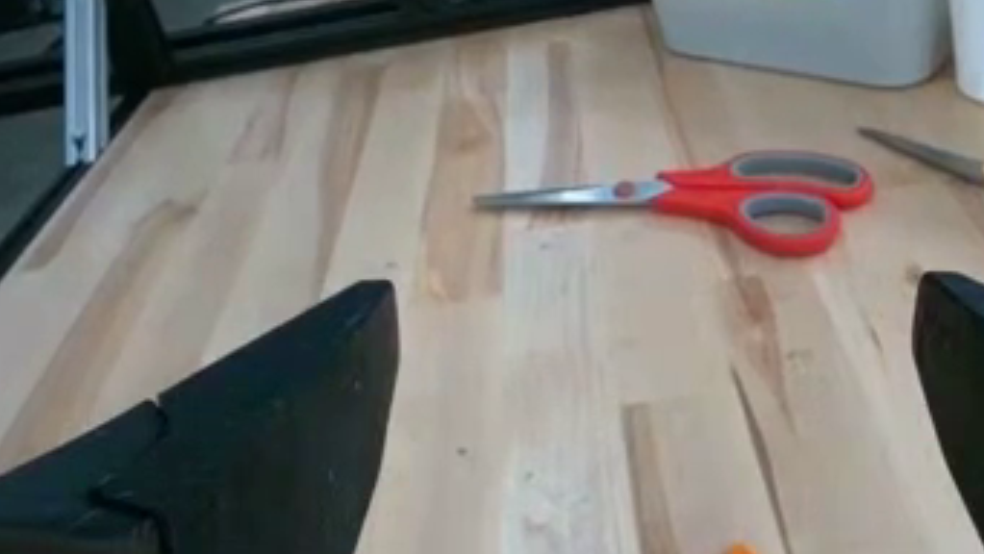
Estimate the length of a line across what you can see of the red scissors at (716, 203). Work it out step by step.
Physical span ≈ 19.1 cm
Edge pixels: (477, 203), (864, 203)
Span in the image = 864 - 477 = 387 px
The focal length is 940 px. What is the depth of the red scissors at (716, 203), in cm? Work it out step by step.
Distance from the camera = focal length × physical span / span in the image = 940 × 19.1 / 387 = 46.4 cm
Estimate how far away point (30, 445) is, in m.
0.38
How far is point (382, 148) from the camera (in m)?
0.56
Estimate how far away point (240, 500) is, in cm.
6.7
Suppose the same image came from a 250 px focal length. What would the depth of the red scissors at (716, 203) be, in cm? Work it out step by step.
Distance from the camera = focal length × physical span / span in the image = 250 × 19.1 / 387 = 12.3 cm
